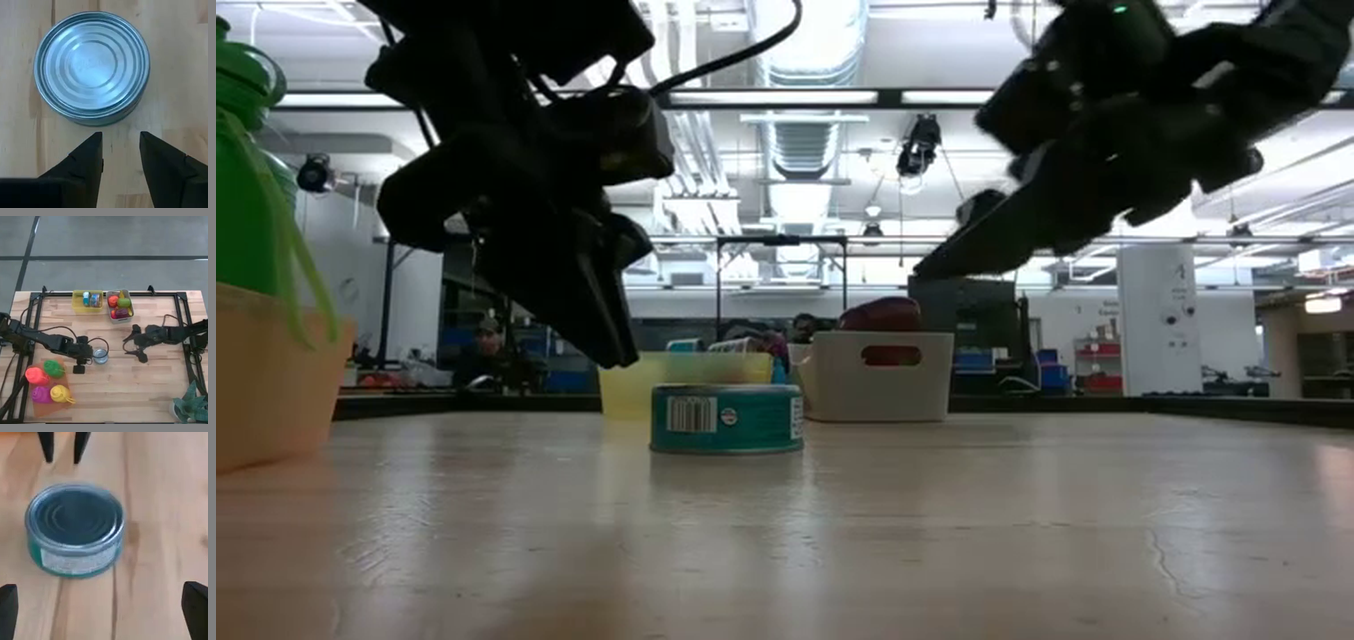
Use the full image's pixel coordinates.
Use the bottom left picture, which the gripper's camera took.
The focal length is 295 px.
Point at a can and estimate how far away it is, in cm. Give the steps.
Location: (73, 531)
Edge pixels: (27, 531), (123, 531)
Apparent size = 123 − 27 = 96 px
Real size ≈ 7.7 cm
Distance from the camera = focal length × real size ÷ apparent size = 295 × 7.7 ÷ 96 = 23.7 cm
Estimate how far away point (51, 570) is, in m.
0.243
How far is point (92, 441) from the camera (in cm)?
38.5
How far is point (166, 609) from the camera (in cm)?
22.5
